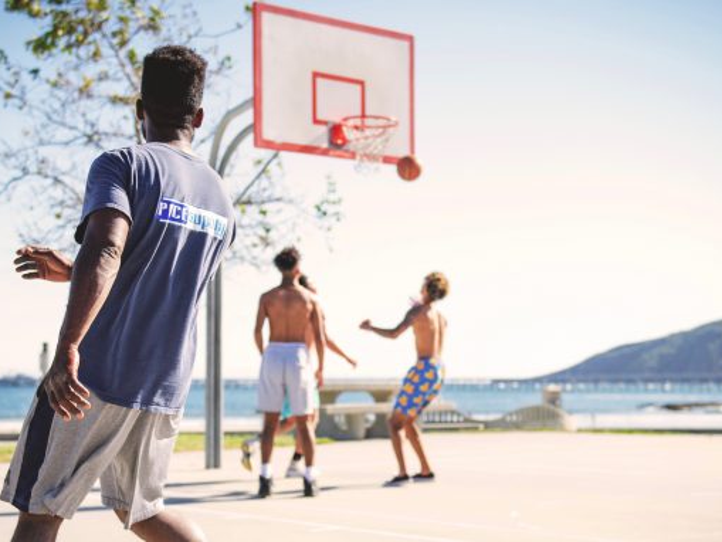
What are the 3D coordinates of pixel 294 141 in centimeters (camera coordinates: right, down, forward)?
(-78, -152, 1277)

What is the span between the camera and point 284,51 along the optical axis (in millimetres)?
12734

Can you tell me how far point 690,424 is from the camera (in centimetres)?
4306

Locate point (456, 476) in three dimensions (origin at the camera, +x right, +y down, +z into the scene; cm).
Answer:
(98, 212, 1132)

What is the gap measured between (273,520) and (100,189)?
15.9 feet

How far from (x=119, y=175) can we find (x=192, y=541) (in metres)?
1.20

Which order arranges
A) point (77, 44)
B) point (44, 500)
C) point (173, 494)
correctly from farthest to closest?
1. point (77, 44)
2. point (173, 494)
3. point (44, 500)

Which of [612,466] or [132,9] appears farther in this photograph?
[132,9]

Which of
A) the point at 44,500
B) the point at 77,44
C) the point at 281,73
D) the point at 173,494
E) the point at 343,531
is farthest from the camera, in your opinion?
the point at 77,44

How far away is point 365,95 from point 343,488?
552cm

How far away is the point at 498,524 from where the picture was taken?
295 inches

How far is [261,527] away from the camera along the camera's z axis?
7.28m

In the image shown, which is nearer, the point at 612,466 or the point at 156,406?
the point at 156,406

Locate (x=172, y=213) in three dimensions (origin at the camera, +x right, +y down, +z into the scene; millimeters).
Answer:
(-595, -181, 3441)

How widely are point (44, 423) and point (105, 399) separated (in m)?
0.20

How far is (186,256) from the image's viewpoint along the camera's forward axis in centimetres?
351

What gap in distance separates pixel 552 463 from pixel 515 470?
1.26m

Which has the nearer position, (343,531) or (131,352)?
(131,352)

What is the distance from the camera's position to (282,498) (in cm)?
915

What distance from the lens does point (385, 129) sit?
1365cm

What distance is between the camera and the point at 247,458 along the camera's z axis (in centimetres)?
1046

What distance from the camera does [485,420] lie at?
26.5m

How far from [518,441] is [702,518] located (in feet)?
33.5
